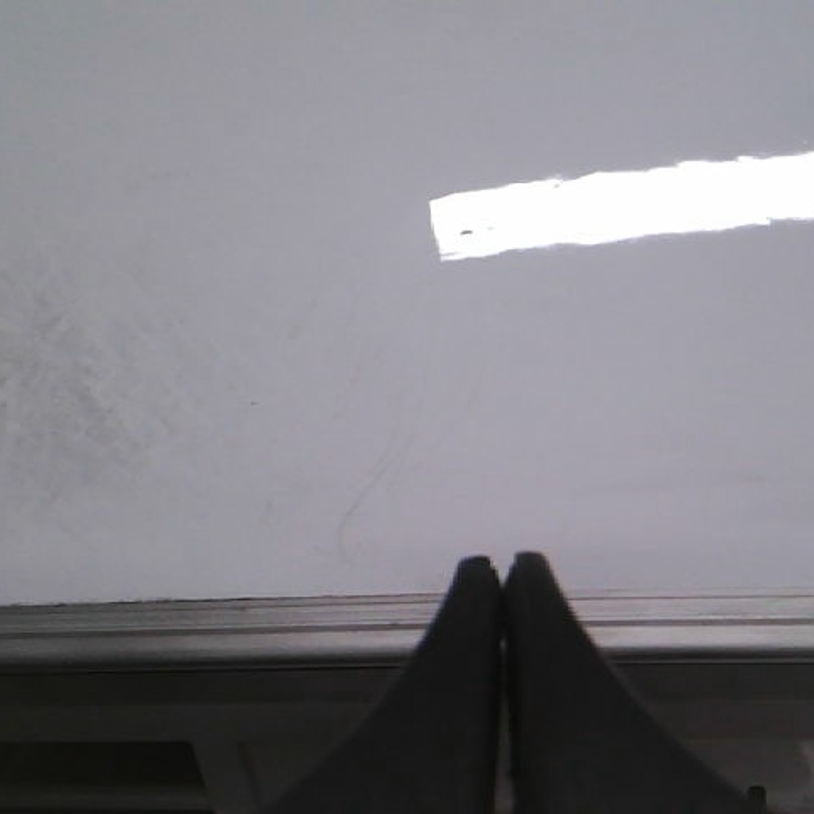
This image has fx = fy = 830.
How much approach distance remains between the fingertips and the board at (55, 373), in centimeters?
20.4 centimetres.
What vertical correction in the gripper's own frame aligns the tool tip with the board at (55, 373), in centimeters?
Down by 3.5 centimetres.
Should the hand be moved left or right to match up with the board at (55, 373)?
Left.
